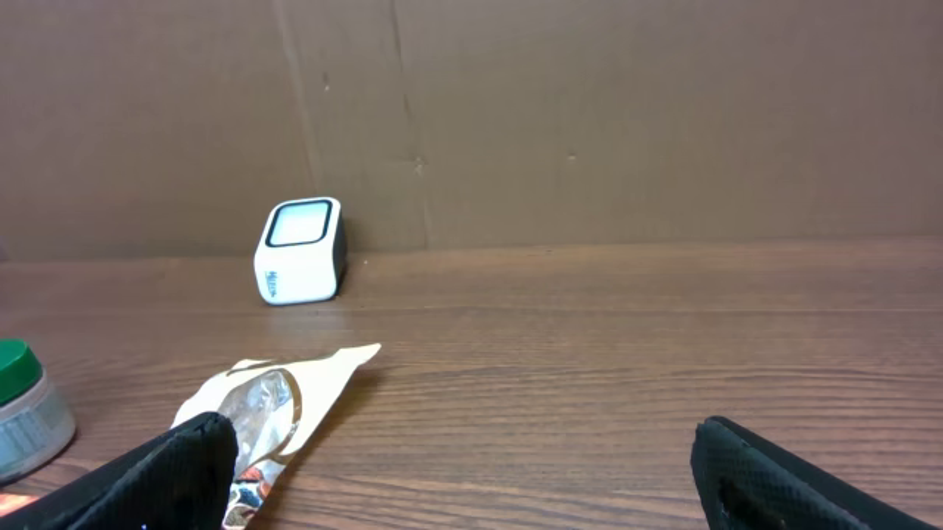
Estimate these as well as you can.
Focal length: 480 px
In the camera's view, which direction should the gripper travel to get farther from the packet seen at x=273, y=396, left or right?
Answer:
Right.
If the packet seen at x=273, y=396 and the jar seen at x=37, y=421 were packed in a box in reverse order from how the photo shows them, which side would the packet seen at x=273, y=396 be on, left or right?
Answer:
Left.
